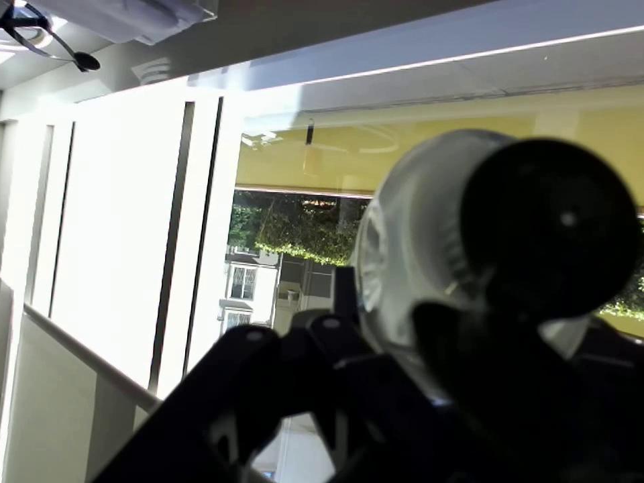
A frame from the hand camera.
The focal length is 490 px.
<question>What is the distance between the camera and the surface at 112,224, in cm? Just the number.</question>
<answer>141.9</answer>
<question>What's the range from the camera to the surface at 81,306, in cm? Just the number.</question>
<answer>154.8</answer>
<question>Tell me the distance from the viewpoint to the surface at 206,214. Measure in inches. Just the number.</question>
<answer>41.9</answer>
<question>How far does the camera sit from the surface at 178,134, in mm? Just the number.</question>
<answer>1085</answer>
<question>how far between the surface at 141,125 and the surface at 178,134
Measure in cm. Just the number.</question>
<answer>24.5</answer>
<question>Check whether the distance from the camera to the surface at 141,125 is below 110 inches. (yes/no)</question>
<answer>Yes.</answer>
